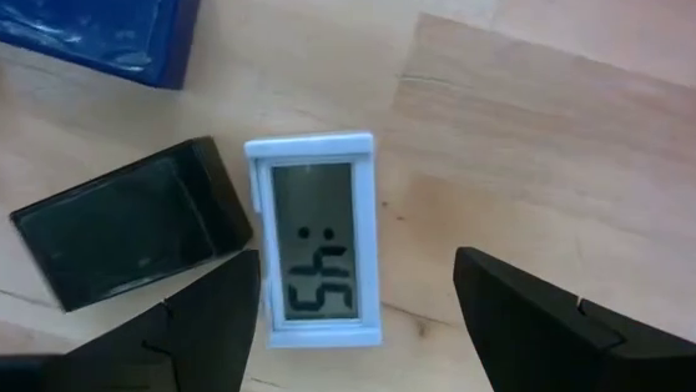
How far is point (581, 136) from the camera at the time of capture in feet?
0.411

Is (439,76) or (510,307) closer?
(510,307)

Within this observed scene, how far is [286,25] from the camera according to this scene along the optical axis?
118mm

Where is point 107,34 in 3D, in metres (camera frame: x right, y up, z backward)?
(-0.062, 0.042, -0.102)

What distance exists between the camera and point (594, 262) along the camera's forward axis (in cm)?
13.4

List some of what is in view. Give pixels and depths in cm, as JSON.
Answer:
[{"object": "blue rectangle", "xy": [75, 24], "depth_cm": 10.1}, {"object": "small white clock", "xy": [312, 240], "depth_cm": 11.7}, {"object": "black flat block", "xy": [119, 236], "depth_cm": 11.4}]

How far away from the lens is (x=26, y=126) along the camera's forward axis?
0.404 feet

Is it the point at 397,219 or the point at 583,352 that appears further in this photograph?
the point at 397,219

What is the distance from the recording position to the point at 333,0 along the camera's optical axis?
117mm

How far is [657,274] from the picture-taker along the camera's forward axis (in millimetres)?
135

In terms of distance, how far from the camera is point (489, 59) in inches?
4.75

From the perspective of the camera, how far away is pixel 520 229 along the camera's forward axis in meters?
0.132

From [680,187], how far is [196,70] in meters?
0.152

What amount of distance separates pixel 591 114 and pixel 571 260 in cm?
4.6

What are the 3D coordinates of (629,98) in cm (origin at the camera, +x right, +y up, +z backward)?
(8.2, 2.9, -12.3)

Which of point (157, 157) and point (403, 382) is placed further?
point (403, 382)

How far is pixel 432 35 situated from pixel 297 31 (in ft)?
0.128

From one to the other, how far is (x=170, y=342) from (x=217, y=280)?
24 millimetres
